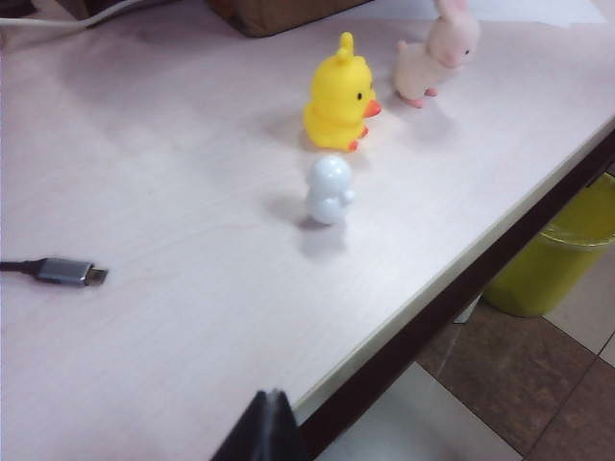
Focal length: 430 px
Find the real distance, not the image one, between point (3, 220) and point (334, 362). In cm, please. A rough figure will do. 19 centimeters
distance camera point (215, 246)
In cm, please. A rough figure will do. 21 centimeters
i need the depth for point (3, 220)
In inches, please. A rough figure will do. 9 inches
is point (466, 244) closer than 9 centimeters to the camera no
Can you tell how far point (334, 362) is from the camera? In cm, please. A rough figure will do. 18 centimeters
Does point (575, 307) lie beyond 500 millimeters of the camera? yes
